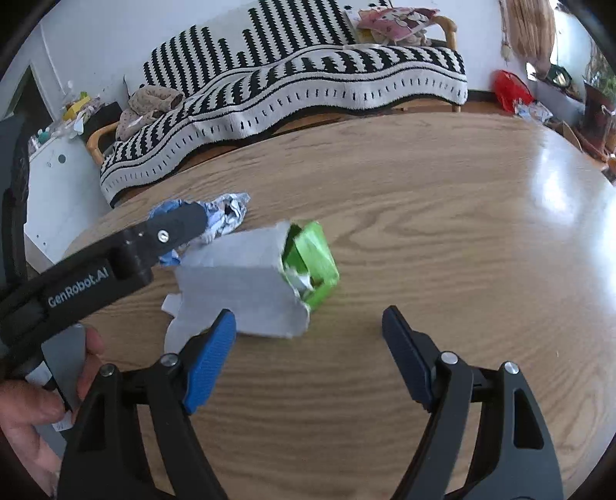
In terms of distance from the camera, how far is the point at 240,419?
0.10 meters

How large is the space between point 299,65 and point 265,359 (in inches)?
33.27

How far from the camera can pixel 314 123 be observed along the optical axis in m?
0.72

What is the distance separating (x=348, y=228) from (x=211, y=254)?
9.7cm

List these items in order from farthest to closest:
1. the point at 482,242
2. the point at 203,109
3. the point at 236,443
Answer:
the point at 203,109 > the point at 482,242 > the point at 236,443

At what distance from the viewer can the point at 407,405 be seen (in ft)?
0.30

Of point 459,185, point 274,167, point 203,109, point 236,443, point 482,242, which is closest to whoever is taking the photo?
point 236,443

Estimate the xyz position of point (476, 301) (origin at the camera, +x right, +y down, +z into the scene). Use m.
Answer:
(0.099, 0.029, 0.112)

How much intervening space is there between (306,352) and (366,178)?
0.500ft

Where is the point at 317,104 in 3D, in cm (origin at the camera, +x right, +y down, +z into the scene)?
(2.6, -48.3, 66.2)

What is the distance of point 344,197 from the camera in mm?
191

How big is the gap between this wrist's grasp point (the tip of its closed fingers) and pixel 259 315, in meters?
0.03

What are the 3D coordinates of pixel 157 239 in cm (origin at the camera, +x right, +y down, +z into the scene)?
(-7.0, -0.6, 9.2)

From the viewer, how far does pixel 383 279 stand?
0.14 m

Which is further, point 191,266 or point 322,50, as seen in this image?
point 322,50

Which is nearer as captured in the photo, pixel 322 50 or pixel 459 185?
pixel 459 185

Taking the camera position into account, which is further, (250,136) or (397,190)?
(250,136)

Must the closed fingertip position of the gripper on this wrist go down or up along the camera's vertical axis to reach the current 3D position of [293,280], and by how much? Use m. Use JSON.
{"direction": "up", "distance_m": 0.022}

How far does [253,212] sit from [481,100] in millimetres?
2122

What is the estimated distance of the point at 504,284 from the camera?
4.37 inches

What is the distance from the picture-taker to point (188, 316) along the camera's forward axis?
0.15 meters

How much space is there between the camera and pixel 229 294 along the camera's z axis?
0.14 metres

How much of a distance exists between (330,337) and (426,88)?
89.3 cm

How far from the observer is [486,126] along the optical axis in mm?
220

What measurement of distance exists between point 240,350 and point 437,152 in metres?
0.25

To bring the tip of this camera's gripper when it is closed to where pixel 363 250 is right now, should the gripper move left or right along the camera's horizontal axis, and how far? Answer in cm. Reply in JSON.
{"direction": "right", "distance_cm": 3.5}

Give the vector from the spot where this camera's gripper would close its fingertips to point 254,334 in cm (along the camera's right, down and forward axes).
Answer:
(-3.5, 1.5, 0.8)
